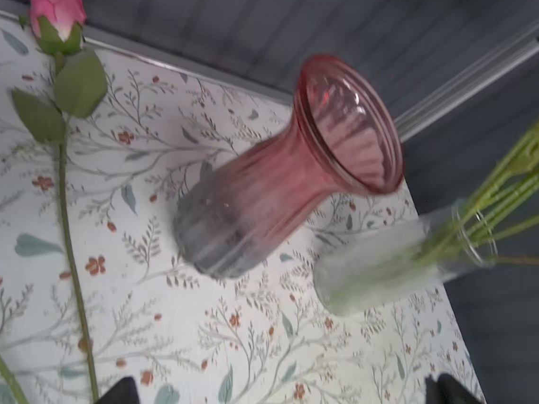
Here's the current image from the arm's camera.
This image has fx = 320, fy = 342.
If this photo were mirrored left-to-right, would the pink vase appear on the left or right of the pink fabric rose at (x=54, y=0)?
Left

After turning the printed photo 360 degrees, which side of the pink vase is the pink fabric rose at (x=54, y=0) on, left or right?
Left

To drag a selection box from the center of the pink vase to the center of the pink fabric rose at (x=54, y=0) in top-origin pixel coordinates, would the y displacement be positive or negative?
Negative

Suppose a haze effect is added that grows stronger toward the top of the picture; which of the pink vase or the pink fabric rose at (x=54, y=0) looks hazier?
The pink fabric rose

